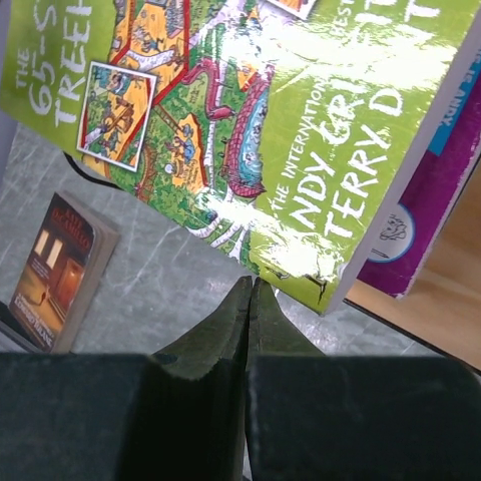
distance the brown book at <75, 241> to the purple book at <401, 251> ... 0.490 m
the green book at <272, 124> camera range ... 0.126 m
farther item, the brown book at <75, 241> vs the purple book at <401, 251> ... the brown book
